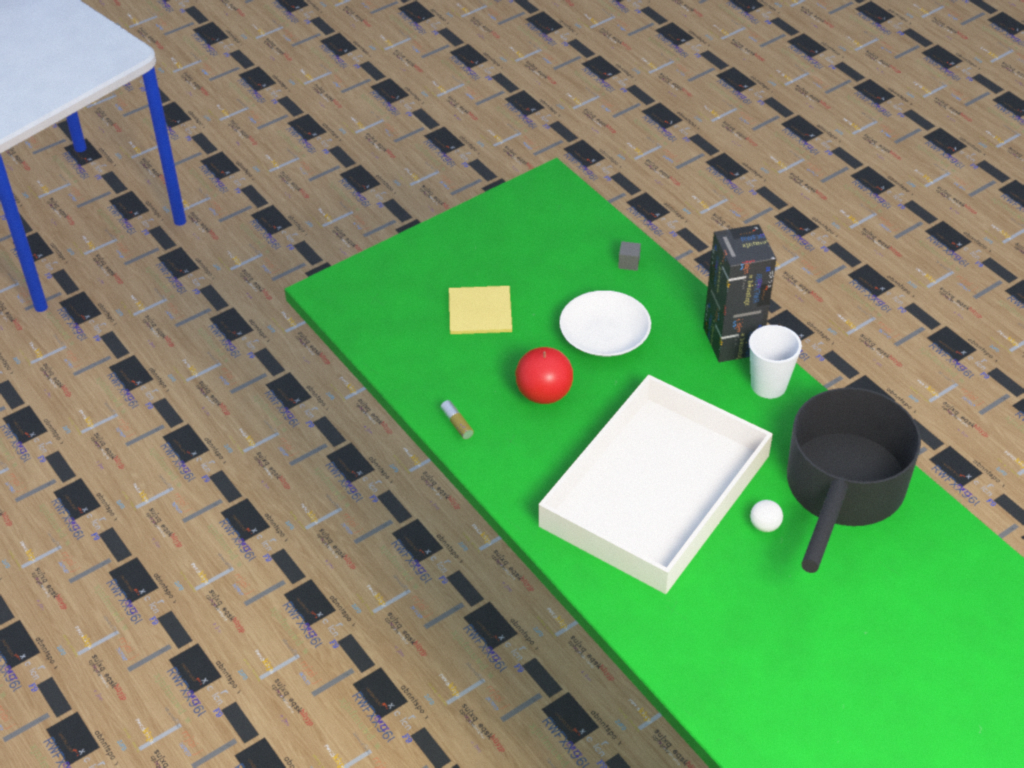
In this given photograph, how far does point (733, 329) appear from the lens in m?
2.360

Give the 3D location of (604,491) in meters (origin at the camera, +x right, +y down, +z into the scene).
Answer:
(0.127, 0.148, 2.241)

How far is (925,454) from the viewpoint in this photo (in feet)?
10.569

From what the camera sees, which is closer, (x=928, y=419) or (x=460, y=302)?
(x=460, y=302)

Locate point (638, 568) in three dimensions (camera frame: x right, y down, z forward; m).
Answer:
(0.165, 0.241, 2.128)

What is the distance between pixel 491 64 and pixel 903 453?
2135mm

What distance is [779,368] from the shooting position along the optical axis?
2.299 meters

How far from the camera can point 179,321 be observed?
349.0 centimetres

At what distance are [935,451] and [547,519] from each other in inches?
51.64

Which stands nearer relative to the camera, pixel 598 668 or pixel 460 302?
pixel 460 302

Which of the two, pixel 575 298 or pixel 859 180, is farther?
pixel 859 180

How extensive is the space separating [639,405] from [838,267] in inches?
54.75

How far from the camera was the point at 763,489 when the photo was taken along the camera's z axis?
7.366 feet

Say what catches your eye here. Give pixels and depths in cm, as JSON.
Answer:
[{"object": "tray", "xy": [655, 483], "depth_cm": 225.0}, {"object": "tile", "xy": [480, 310], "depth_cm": 247.6}]

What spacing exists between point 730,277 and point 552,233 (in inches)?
16.26

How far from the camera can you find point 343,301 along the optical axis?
250.1 centimetres

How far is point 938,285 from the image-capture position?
3543mm

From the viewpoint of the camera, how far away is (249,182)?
379.5cm
